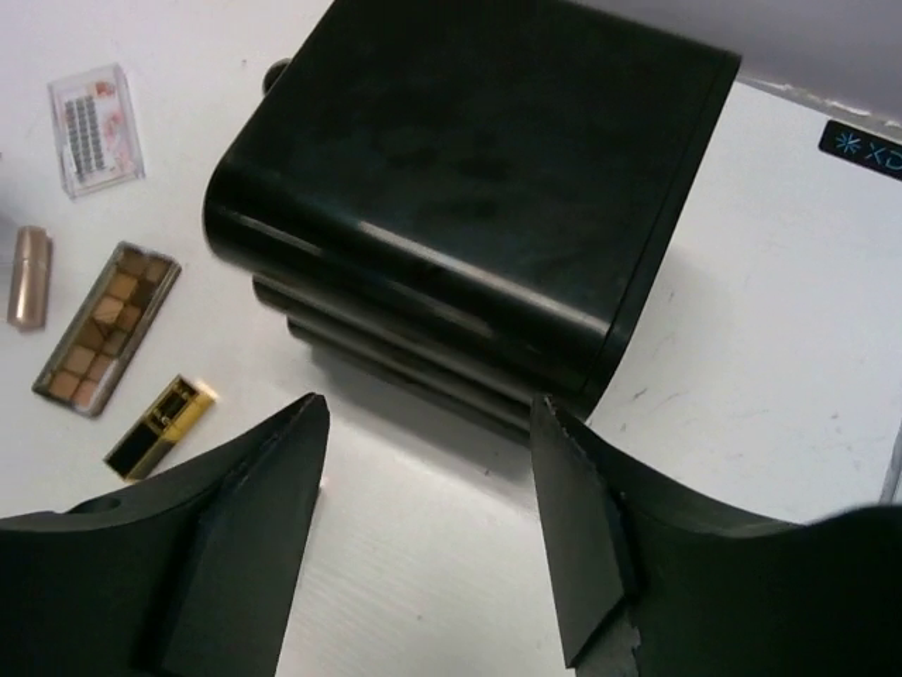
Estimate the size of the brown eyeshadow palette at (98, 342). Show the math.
Physical size ≈ 12.9 cm
Endpoints: (63, 405), (150, 252)
Size in pixels = √((150 − 63)² + (405 − 252)²) = 176 px
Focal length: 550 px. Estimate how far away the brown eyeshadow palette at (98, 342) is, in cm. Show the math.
Distance from the camera = focal length × physical size ÷ size in pixels = 550 × 12.9 ÷ 176 = 40.3 cm
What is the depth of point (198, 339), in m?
0.410
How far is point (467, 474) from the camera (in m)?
0.371
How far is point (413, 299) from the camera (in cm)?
22.4
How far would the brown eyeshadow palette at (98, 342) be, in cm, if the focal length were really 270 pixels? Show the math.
Distance from the camera = focal length × physical size ÷ size in pixels = 270 × 12.9 ÷ 176 = 19.8 cm
